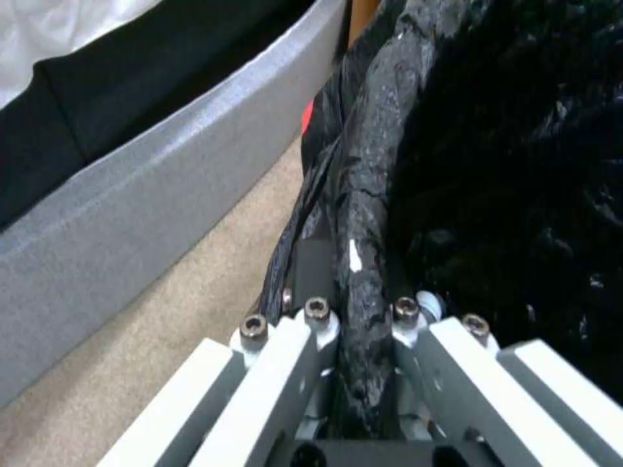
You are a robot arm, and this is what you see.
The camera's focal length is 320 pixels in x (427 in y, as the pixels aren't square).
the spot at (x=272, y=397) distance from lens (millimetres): 70
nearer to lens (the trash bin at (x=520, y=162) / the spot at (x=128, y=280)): trash bin at (x=520, y=162)
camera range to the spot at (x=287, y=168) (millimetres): 696
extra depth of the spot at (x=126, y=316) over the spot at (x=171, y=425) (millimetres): 431
